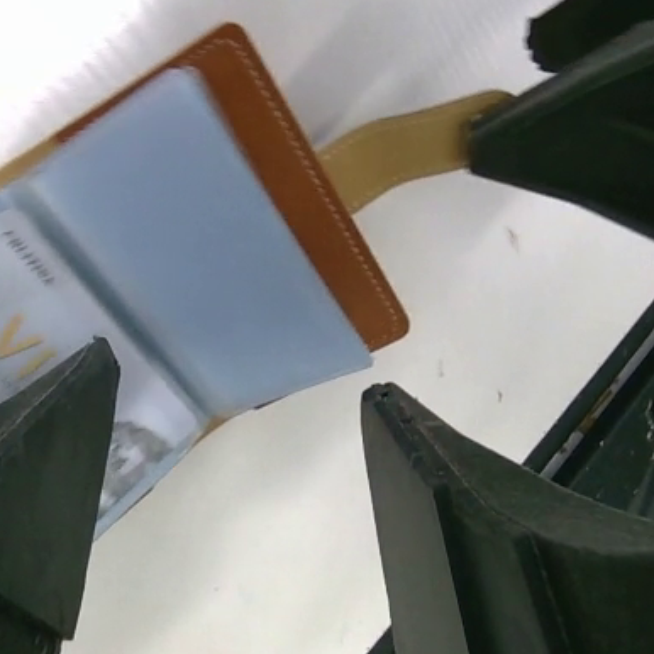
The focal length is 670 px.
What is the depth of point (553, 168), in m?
0.154
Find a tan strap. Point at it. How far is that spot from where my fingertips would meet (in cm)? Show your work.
Where the fingertips would meet: pixel (236, 398), depth ≈ 14.9 cm
Tan strap: pixel (390, 153), depth ≈ 18.2 cm
Ahead = object depth − fingertip depth = 18.2 − 14.9 = 3.3 cm
Right of the fingertips ≈ 4.1 cm
Down from the fingertips ≈ -6.3 cm
Straight-line distance = √(ahead² + right² + down²) = √(3.3² + 4.1² + (-6.3)²) = 8.2 cm
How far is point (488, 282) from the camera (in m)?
0.268
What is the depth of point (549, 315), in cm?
28.7
